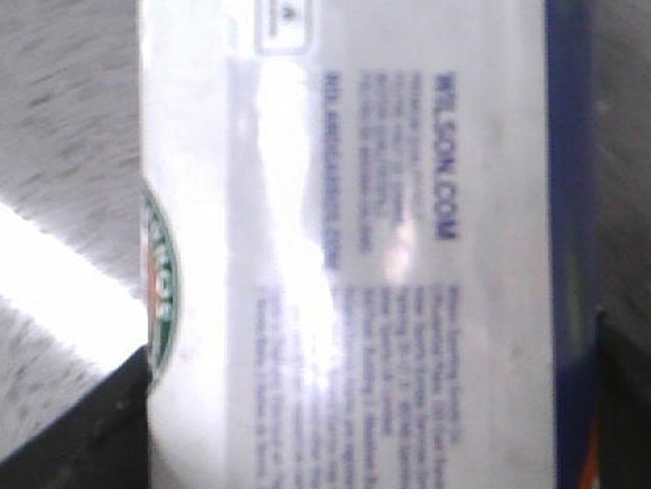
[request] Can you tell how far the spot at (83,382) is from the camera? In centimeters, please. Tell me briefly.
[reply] 20 cm or so.
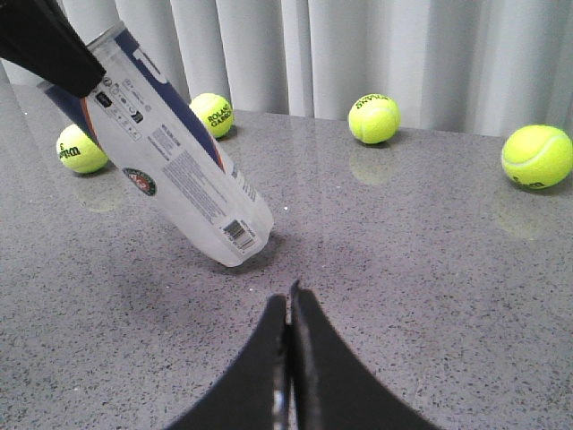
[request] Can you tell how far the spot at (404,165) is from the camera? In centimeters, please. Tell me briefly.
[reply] 56 cm or so.
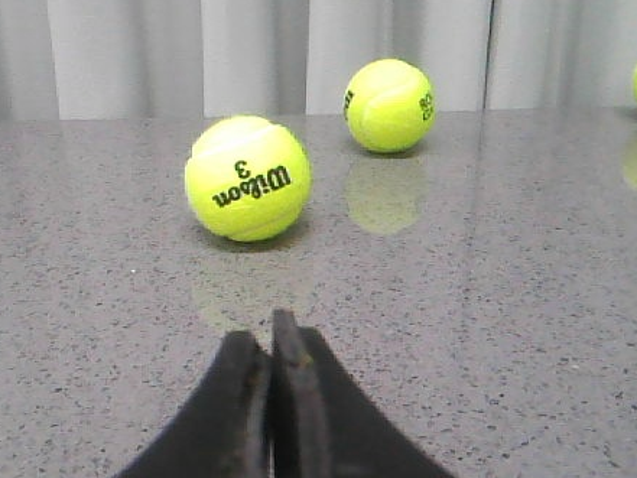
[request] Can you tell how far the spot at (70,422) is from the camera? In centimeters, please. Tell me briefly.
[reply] 26 cm or so.
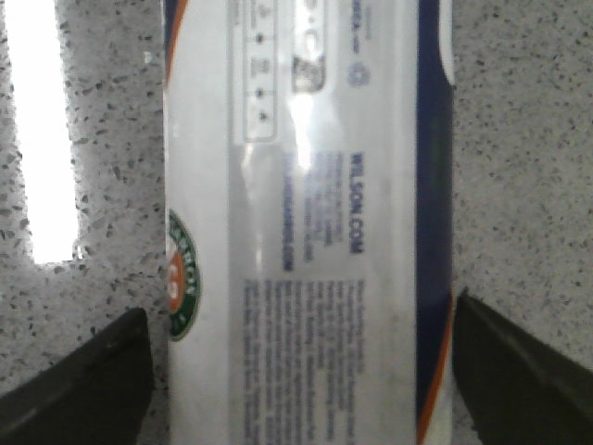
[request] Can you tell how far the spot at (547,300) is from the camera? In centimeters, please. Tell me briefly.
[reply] 19 cm or so.
